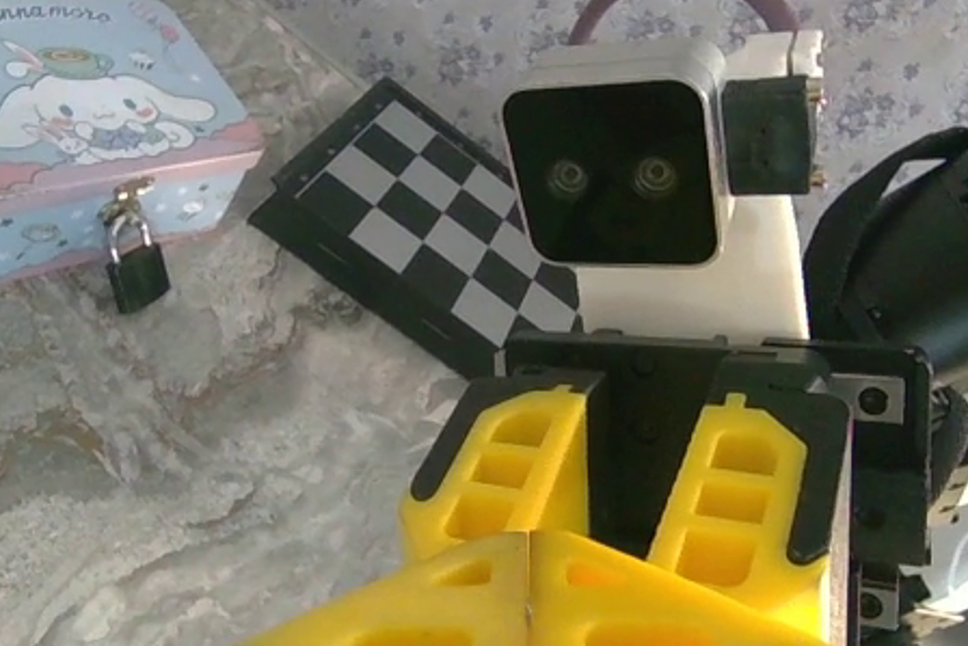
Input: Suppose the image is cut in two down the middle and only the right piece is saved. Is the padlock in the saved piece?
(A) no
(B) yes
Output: A
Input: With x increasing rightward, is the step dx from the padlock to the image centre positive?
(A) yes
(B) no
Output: A
